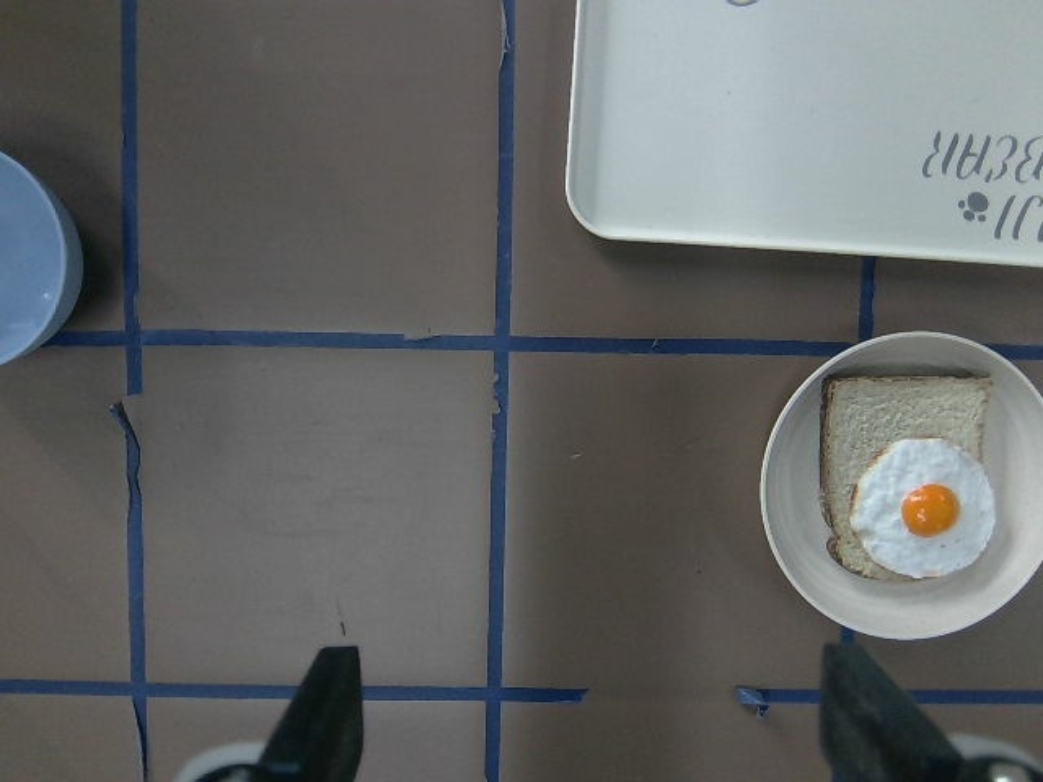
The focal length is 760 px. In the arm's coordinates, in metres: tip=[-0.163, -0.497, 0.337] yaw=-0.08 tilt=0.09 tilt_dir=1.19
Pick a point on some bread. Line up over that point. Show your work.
Bread: pixel (871, 414)
Spot straight below the gripper: (536, 465)
Offset right in the picture: about 0.212 m
Offset up in the picture: about 0.030 m
Picture right, in the arm's axes = (cos(yaw), sin(yaw)) = (cos(-0.08), sin(-0.08)) = (0.997, -0.080)
Picture up, in the arm's axes = (-sin(yaw), cos(yaw)) = (0.080, 0.997)
Move = offset right * picture right + offset up * picture up = 0.212 * (0.997, -0.080) + 0.030 * (0.080, 0.997) = (0.214, 0.013) m
Target = tip + move = (-0.163, -0.497) + (0.214, 0.013) = (0.051, -0.484) m
Distance to move = sqrt(0.214^2 + 0.013^2) = 0.214 m
Lined up already (within 0.02 m)? 0.214 >= 0.02, so no
